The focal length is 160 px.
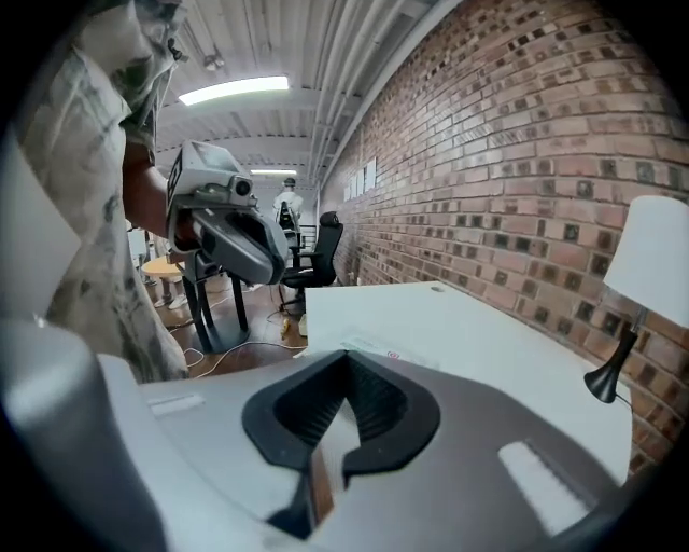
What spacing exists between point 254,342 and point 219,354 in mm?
305

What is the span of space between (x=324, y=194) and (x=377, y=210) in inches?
131.05

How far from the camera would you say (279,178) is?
12.533ft

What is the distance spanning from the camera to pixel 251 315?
1573mm

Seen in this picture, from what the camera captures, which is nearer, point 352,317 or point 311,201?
point 352,317

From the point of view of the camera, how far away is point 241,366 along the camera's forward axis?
0.951 meters

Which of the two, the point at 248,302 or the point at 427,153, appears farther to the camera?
the point at 248,302

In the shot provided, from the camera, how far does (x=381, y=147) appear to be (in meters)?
1.158

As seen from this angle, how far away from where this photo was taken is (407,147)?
84.4 centimetres

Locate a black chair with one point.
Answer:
(318, 253)

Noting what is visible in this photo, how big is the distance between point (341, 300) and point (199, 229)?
0.408 m

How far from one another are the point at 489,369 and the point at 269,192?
16.404 ft

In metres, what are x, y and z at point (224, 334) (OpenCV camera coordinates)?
(-1.125, 0.560, 1.204)

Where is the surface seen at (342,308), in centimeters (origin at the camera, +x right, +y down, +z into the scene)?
(-1.8, 9.9, 43.5)

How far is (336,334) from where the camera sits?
1.080ft

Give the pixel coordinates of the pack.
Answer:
(370,350)

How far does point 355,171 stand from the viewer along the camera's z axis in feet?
5.964

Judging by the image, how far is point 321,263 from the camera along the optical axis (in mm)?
1609

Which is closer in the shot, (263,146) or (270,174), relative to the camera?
(263,146)
